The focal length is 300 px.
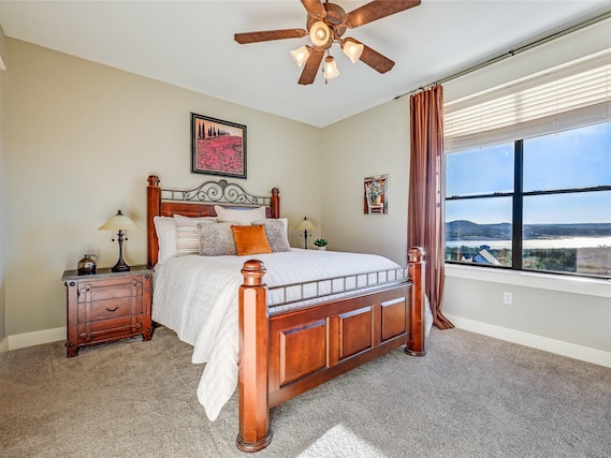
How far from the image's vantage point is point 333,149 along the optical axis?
16.1ft

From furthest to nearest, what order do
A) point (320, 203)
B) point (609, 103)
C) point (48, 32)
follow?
point (320, 203) > point (48, 32) > point (609, 103)

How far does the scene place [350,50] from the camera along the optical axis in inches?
84.3

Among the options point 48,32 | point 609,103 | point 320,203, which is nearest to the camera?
point 609,103

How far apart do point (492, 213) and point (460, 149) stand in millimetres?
799

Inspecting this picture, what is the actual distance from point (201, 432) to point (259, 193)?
10.6ft

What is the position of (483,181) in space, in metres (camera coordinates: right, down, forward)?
(2.00, -0.53, 3.26)

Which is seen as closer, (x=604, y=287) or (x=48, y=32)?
(x=604, y=287)

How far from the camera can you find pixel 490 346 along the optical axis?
2.75 m

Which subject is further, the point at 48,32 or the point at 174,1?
the point at 48,32

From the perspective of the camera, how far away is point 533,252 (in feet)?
9.41

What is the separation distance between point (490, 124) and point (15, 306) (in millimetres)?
4939

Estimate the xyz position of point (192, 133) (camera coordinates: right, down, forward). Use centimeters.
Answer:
(-140, -120, 381)

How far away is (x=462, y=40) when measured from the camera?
267 cm

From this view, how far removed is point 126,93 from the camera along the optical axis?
339 centimetres

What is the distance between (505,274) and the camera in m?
2.90

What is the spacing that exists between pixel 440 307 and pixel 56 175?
4.28 m

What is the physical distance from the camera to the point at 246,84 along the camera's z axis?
143 inches

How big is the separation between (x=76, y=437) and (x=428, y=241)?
3.28 m

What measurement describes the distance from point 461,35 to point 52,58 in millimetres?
3858

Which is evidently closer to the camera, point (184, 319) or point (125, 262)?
point (184, 319)

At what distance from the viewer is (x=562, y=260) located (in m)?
2.70

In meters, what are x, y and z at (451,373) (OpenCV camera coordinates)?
(1.12, 1.11, 2.25)
